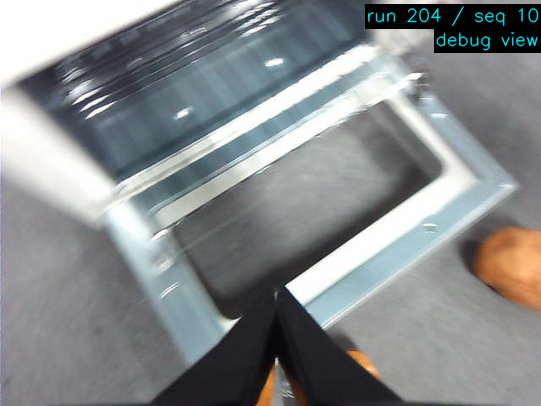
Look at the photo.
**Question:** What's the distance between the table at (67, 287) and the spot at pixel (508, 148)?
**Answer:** 41.8 cm

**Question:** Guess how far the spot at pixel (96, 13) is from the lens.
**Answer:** 15.4 cm

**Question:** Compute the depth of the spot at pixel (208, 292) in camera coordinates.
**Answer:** 32.3 cm

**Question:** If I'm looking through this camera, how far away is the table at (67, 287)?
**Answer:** 31.9 cm

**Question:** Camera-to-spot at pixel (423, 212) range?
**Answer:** 31.1 cm

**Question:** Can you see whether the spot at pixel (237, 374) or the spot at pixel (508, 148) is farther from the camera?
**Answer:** the spot at pixel (508, 148)

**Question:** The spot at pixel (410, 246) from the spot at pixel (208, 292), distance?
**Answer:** 16.8 cm

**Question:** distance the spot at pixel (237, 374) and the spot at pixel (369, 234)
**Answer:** 24.1 cm

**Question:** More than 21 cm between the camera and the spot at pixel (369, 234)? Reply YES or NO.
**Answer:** YES

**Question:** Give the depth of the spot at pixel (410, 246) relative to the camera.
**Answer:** 29.9 cm

